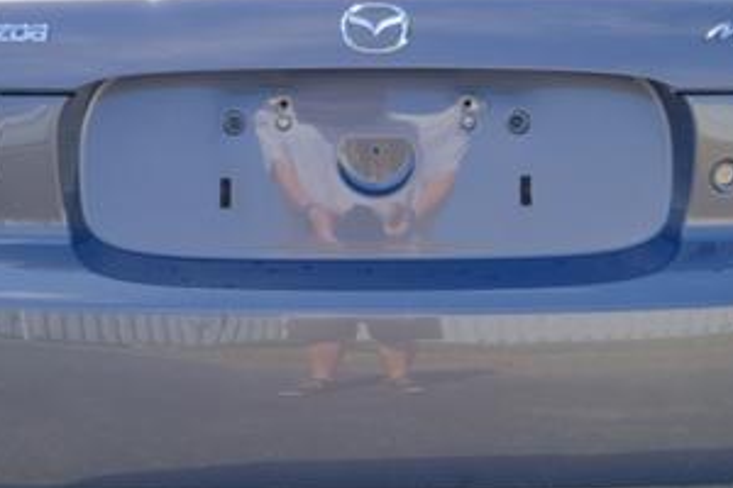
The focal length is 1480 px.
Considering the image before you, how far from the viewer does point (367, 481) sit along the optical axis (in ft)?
6.14

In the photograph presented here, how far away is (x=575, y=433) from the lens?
186 cm

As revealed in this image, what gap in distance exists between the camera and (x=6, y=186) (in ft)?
6.18

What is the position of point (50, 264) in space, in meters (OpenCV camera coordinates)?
(-0.39, 0.03, 1.85)

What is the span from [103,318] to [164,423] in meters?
0.15

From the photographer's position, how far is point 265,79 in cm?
188

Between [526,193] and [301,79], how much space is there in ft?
1.06

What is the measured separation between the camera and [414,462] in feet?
6.11

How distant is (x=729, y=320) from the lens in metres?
1.83

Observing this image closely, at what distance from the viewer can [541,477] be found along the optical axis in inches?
73.9

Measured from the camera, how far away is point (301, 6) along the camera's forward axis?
1865mm

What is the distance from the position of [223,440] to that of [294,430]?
0.29ft

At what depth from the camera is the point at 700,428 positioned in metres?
1.86

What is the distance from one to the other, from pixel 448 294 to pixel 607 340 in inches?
8.0

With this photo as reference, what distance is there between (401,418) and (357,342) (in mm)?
113

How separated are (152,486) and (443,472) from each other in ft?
1.20

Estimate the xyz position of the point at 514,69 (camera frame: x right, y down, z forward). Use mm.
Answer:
(187, -221, 1854)

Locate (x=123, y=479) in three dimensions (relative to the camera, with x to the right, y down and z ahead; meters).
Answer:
(-0.31, 0.30, 1.88)
